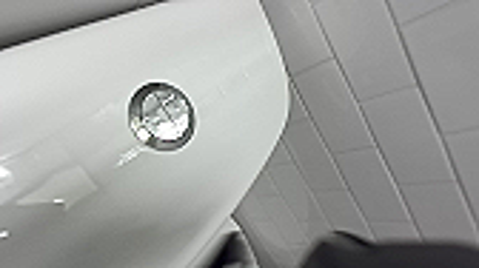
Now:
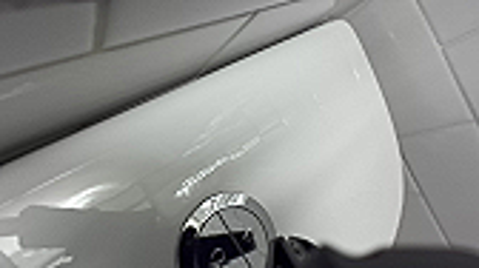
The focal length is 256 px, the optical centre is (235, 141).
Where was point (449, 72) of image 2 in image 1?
[316, 22]
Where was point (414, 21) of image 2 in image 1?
out of view
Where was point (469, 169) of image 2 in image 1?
[333, 94]
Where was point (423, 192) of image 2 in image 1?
[309, 117]
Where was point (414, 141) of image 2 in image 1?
[301, 77]
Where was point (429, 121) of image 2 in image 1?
[308, 60]
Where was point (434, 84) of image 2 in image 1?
[309, 32]
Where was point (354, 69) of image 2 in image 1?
[253, 19]
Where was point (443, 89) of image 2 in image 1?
[314, 35]
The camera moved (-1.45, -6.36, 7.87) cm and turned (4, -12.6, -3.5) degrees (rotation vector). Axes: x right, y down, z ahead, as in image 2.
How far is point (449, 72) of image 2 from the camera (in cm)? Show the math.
Match in image 1: (316, 22)
Lens distortion: small
With the camera's turn undone = (316, 22) rotated by (-4, 12.6, 3.5) degrees = (387, 39)
Shift in x = 387 − 449 = -62 px
Pixels from centre = 387 − 235 = 152 px
Depth = (focal length × move right − pixels from centre × move ahead) / shift = (256 × (-1.45) − 152 × 7.87) / (-62) = (-371.2 − 1196.24) / (-62) = -1567.44 / (-62) = 25.3 cm
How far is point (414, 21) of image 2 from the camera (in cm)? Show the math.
Match in image 1: out of view, so can't triangulate
Estimated depth ≈ 25.8 cm
